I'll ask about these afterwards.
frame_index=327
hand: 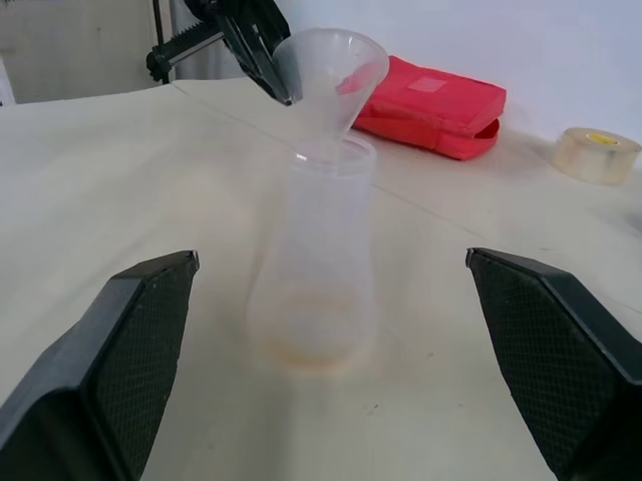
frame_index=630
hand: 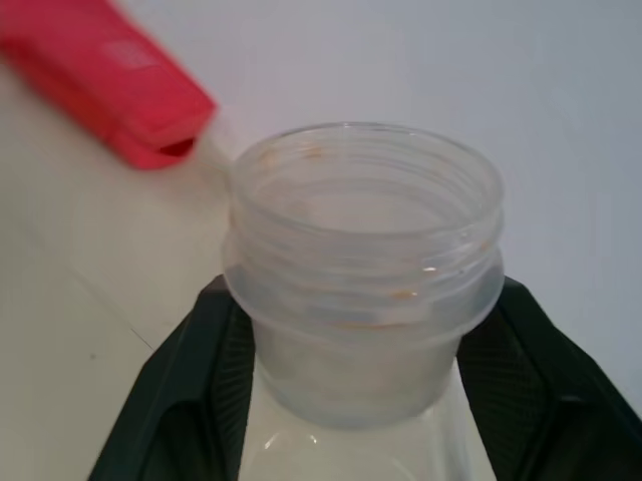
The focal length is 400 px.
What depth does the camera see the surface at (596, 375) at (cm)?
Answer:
About 6.2 cm.
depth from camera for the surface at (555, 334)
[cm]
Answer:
Around 6.5 cm.
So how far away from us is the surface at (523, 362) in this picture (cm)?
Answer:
The surface at (523, 362) sits about 6.4 cm away.
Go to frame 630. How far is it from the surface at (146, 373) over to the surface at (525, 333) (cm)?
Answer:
I'd say 6.1 cm.
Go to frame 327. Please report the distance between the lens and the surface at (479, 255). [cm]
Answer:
Close to 9.7 cm.
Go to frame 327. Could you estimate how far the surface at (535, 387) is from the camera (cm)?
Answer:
About 7.2 cm from the camera.
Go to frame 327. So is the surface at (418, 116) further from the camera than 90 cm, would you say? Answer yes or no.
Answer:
No.
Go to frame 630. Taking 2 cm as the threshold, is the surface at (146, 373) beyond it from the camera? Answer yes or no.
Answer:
Yes.
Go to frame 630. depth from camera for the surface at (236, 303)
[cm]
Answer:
That's 7.4 cm.
